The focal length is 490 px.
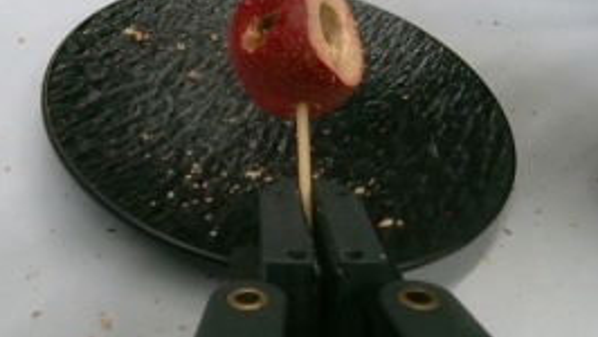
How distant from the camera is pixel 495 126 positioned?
0.23m

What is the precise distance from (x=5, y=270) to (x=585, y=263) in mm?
226

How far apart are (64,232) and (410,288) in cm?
14.2

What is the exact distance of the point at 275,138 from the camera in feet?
0.72

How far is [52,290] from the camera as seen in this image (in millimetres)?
154

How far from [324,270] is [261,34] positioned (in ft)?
0.15

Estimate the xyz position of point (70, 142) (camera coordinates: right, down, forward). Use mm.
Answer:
(-84, -10, 174)

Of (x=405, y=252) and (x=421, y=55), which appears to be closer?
(x=405, y=252)

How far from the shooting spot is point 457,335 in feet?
0.21

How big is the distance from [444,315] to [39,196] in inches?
6.51

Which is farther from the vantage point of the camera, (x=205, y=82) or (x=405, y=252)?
(x=205, y=82)

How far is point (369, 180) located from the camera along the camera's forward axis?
0.680 feet

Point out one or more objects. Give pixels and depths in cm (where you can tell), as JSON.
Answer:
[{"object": "thin wooden skewer", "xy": [304, 156]}, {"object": "black plate", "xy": [149, 138], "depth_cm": 19.7}]

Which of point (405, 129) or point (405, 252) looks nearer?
point (405, 252)

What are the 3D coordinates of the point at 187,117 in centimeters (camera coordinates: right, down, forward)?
(-5.0, -2.2, 21.6)

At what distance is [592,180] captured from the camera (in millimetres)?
255

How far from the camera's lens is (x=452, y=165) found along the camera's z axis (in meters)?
0.22

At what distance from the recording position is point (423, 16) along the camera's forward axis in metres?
0.36
